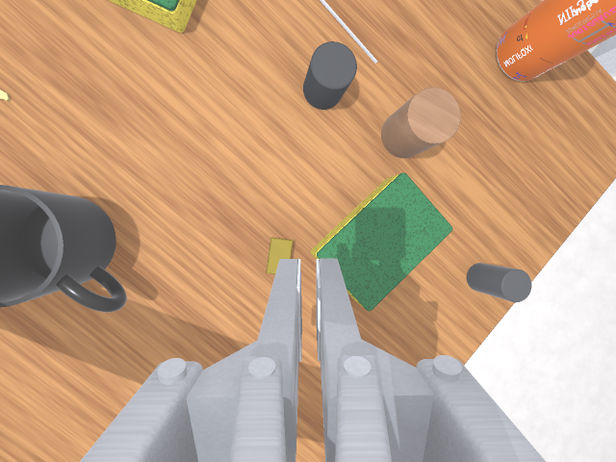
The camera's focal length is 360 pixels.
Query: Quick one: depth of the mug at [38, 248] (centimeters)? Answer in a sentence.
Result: In this image, the depth of the mug at [38, 248] is roughly 28.5 cm.
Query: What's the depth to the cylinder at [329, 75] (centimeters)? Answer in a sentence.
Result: Looking through the camera, the cylinder at [329, 75] is about 26.7 cm away.
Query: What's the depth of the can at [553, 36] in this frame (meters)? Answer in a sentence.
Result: The depth of the can at [553, 36] is 0.276 m.
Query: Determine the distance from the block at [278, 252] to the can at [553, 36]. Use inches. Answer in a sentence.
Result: The segment joining the block at [278, 252] and the can at [553, 36] has a length of 10.8 in.
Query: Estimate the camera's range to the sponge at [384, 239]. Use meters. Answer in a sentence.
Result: The sponge at [384, 239] lies at roughly 0.286 m from the camera.
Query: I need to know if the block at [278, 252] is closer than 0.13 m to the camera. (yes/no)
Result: no
